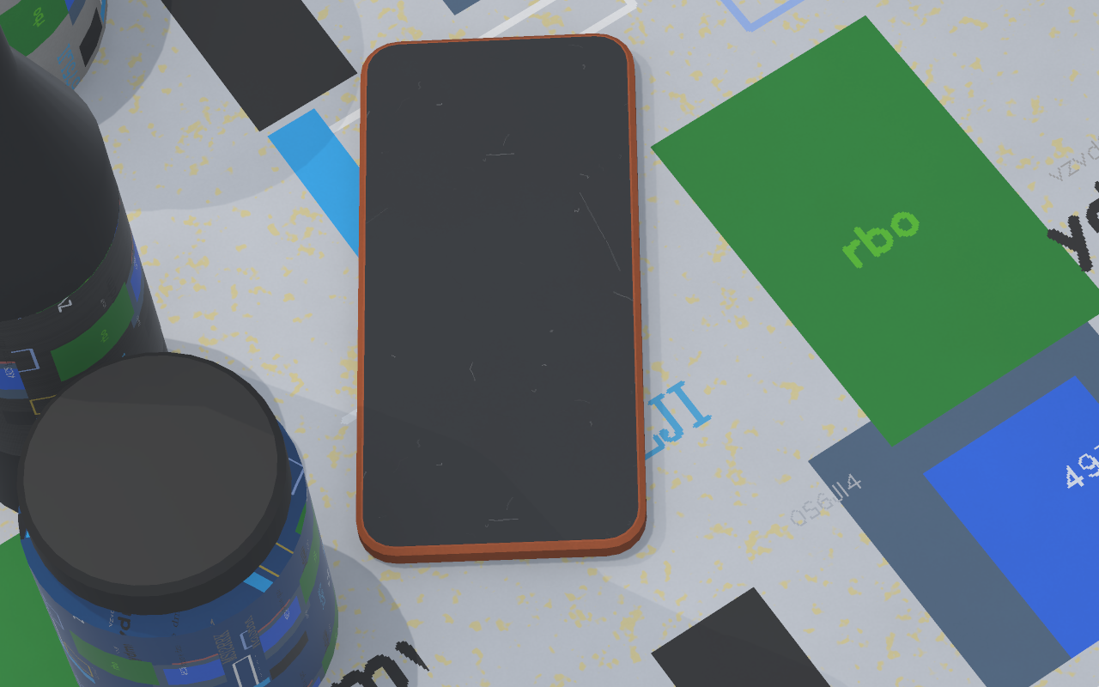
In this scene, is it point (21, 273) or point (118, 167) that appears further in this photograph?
point (118, 167)

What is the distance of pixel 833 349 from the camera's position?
1097 millimetres

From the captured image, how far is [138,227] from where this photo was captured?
112.8cm

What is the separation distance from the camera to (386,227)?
1.11m

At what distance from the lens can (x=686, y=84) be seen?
1139 millimetres

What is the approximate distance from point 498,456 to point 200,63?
0.16 metres

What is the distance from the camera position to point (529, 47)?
113.8cm

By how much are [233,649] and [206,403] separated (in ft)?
0.20

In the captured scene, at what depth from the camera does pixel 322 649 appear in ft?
3.43

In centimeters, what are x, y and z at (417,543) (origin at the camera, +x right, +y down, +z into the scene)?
(-3.5, 5.3, 106.9)

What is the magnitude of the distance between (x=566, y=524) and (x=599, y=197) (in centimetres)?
9.9

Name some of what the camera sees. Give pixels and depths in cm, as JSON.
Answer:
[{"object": "jar", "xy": [174, 531], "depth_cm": 97.2}]

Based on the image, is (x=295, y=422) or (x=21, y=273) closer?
(x=21, y=273)

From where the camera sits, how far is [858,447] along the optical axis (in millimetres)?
1083

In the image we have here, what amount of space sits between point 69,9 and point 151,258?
72 mm

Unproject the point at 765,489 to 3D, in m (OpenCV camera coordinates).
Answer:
(0.057, 0.039, 1.079)

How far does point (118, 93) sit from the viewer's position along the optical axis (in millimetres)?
1148
